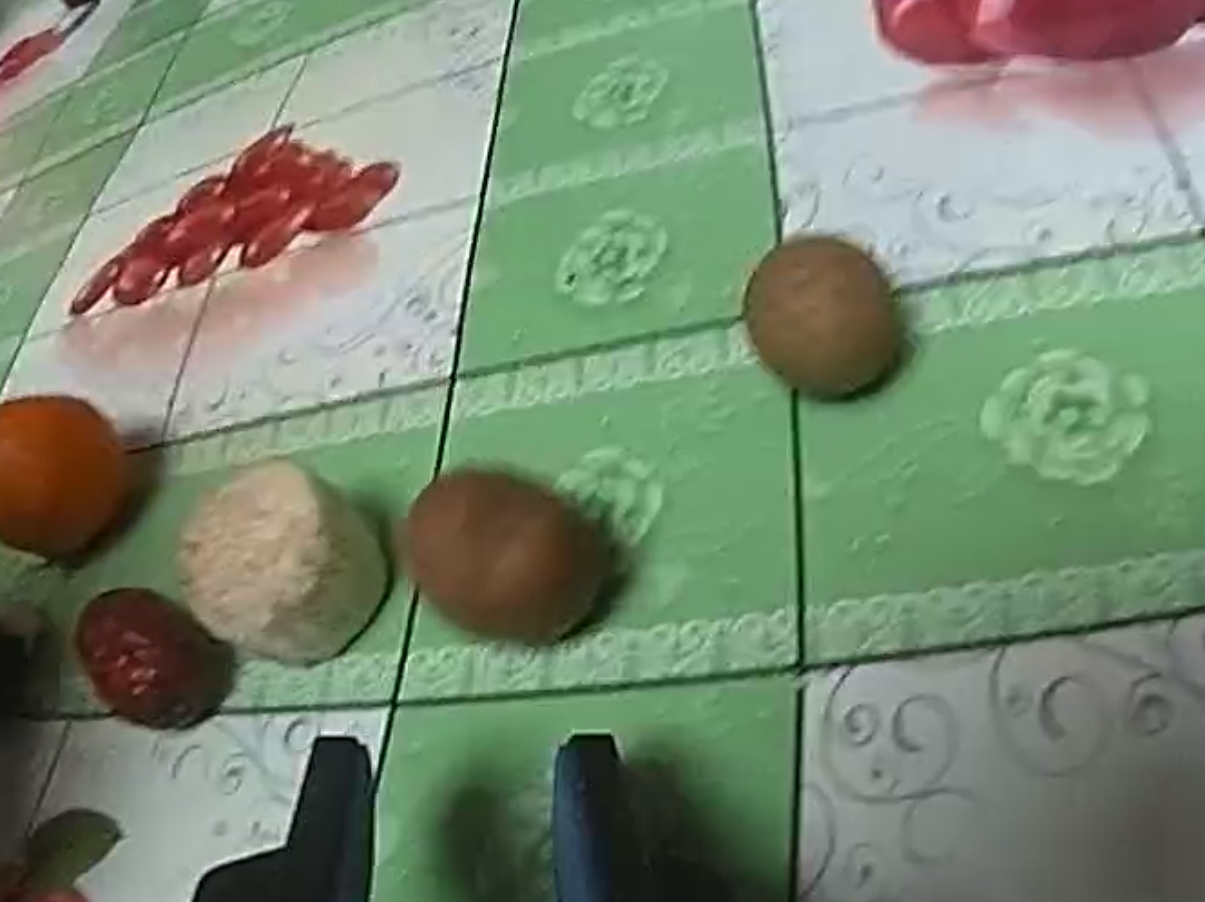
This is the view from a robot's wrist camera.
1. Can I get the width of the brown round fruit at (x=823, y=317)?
approximately 2.3 cm
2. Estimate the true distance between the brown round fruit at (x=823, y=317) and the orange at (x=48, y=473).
approximately 13.6 cm
